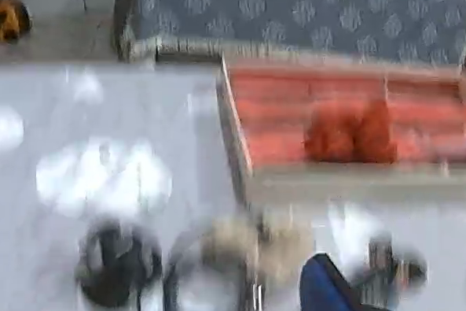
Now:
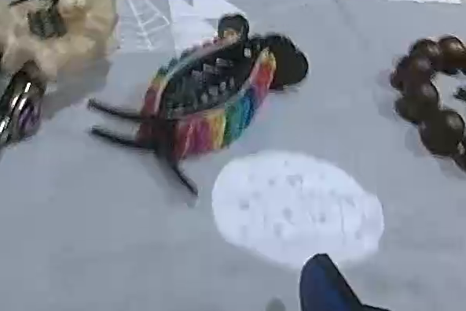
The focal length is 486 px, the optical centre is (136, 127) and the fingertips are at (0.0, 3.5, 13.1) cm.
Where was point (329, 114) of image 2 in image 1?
[440, 302]
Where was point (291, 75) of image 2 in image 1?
[416, 276]
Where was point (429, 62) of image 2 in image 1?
out of view
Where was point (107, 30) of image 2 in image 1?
[309, 250]
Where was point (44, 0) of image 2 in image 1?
[248, 212]
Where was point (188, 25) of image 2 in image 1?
[347, 240]
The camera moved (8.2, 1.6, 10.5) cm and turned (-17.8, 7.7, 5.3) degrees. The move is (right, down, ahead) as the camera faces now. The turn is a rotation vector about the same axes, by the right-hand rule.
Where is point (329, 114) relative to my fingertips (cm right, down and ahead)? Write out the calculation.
In image 1: (440, 302)
Lens distortion: too large to triangulate
Estimated depth ~ 19.6 cm
Right of the camera ~ 8.2 cm
Down from the camera ~ -0.5 cm
Offset = (right, down, depth) - fingertips = (8.2, -0.5, 19.6) - (0.0, 3.5, 13.1) = (8.2, -4.0, 6.5) cm
Is that point where the fingertips would close? no
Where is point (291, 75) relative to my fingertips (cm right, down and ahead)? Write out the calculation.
In image 1: (416, 276)
Lens distortion: too large to triangulate
Estimated depth ~ 20.1 cm
Right of the camera ~ 6.6 cm
Down from the camera ~ -2.2 cm
Offset = (right, down, depth) - fingertips = (6.6, -2.2, 20.1) - (0.0, 3.5, 13.1) = (6.6, -5.7, 7.0) cm
Is that point where the fingertips would close? no
